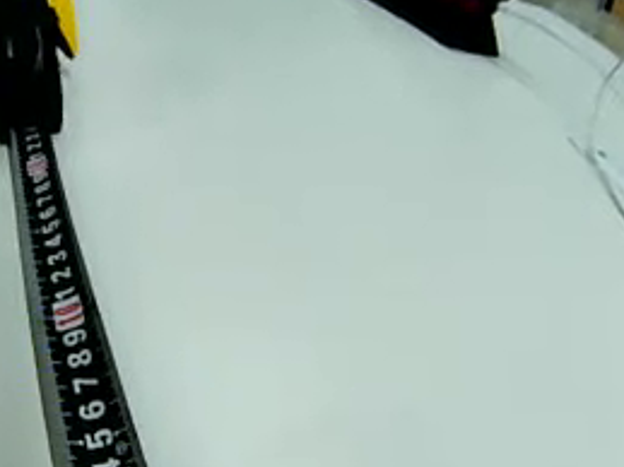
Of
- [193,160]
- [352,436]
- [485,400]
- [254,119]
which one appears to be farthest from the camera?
[254,119]

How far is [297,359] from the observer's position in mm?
176

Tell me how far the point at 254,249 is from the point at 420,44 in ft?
1.103

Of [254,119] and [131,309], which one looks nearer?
[131,309]

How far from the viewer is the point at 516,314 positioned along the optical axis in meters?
0.219

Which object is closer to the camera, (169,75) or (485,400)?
(485,400)

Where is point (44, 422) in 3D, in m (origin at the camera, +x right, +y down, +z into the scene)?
(-0.082, 0.059, 0.135)

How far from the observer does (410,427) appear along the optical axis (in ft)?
0.545

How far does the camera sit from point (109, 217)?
20.9cm

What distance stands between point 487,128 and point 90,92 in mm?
270

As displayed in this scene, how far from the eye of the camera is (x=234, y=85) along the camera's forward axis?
32.2 cm

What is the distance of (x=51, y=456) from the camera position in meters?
0.128

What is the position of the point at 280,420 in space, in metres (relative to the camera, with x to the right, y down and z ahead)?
(-0.008, 0.060, 0.157)

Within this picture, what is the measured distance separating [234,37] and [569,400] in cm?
34.2

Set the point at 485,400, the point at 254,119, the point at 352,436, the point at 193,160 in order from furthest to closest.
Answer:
the point at 254,119, the point at 193,160, the point at 485,400, the point at 352,436

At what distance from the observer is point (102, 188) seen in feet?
0.731

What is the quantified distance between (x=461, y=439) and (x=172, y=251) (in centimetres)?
13.4

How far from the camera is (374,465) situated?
0.153 m

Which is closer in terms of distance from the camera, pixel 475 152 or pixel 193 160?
pixel 193 160

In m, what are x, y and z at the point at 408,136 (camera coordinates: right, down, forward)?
(0.062, -0.060, 0.312)

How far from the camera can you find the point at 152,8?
0.426m

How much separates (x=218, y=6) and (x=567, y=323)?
0.394 m

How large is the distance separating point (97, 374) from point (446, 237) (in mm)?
173
